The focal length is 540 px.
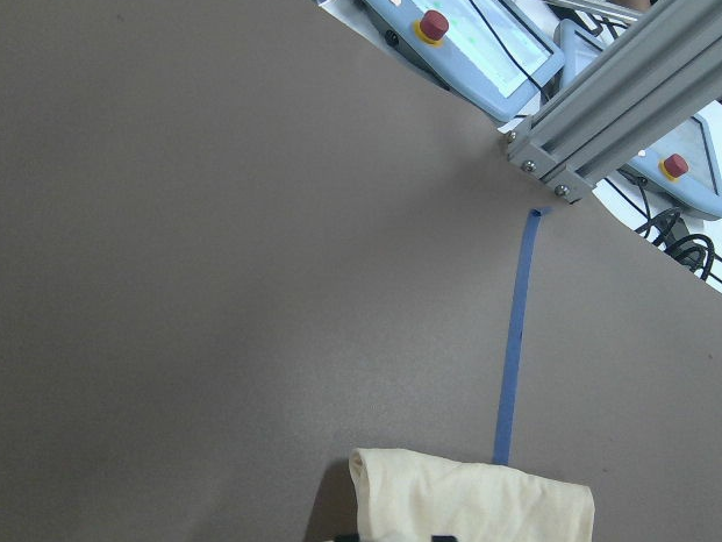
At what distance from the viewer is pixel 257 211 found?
272 millimetres

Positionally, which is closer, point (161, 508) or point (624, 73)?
point (161, 508)

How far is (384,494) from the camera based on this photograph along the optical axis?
0.719 ft

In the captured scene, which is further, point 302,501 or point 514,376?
point 514,376

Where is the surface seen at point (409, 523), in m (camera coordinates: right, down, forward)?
(0.020, 0.105, 0.222)

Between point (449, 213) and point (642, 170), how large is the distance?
450mm

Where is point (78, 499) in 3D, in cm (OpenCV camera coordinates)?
(-9.6, 7.8, 18.2)

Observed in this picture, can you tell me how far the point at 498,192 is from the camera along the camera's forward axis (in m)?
0.38

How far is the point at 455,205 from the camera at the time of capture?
348mm

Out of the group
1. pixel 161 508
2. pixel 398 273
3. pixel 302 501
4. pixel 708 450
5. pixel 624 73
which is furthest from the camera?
pixel 708 450

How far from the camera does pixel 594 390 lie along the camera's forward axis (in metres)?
0.33

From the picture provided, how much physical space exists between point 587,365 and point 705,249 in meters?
0.30

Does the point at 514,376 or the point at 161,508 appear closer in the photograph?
the point at 161,508

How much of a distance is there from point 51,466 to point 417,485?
5.50 inches

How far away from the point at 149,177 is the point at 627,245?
1.165 feet

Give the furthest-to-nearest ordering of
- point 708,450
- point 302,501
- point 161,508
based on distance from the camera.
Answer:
point 708,450 > point 302,501 > point 161,508

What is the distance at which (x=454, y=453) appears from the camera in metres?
0.26

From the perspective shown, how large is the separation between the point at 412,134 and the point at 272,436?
0.22 metres

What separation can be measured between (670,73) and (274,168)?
9.19 inches

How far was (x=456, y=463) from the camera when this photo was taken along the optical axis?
24.7 cm

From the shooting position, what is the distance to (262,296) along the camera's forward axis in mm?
251

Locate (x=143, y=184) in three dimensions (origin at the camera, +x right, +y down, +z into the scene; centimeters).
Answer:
(-10.0, -4.0, 24.8)

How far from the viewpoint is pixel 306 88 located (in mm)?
330
